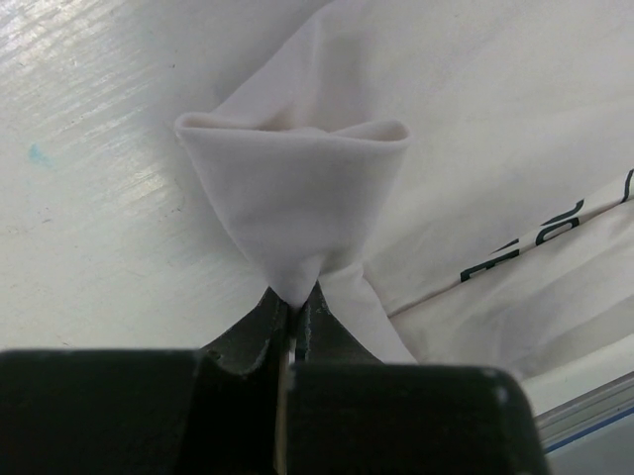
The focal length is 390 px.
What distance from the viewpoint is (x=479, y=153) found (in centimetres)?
14.4

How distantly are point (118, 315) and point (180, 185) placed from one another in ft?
0.21

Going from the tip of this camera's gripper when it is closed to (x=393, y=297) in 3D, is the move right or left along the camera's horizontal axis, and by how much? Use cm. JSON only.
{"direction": "right", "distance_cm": 4.2}

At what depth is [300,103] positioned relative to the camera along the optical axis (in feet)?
0.38

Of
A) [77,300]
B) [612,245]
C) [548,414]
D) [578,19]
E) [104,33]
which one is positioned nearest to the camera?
[104,33]

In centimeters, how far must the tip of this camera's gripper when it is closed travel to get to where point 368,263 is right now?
3.3

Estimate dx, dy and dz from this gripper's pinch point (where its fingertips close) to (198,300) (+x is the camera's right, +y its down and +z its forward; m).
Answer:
(-0.041, 0.007, 0.007)

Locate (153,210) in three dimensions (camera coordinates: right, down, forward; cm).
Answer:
(-5.4, -1.0, 12.7)

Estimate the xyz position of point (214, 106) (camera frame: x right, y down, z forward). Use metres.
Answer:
(-0.029, -0.039, 0.113)

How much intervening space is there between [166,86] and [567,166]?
6.03 inches

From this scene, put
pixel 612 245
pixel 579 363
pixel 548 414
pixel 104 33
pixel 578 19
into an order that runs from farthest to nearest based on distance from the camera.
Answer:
pixel 548 414
pixel 579 363
pixel 612 245
pixel 578 19
pixel 104 33

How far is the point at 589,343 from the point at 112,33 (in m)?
0.30

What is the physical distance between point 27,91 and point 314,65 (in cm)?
7.6

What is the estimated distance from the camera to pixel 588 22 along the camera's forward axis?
122 millimetres

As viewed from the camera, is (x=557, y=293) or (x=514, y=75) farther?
(x=557, y=293)

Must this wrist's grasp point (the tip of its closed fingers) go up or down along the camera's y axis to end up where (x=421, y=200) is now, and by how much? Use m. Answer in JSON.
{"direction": "up", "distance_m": 0.033}

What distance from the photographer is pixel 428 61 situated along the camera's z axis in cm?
11.9

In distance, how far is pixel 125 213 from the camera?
0.413 feet

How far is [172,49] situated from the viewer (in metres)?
0.10

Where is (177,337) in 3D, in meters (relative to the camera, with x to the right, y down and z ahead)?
(-0.059, 0.042, 0.166)

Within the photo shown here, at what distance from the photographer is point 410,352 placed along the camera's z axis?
0.20m

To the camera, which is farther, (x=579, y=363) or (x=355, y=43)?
(x=579, y=363)

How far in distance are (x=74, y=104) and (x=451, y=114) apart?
11.5 centimetres

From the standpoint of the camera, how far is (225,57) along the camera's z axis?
106 millimetres

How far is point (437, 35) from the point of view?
0.12 meters

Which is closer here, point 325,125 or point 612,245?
point 325,125

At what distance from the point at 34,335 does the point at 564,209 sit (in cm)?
22.7
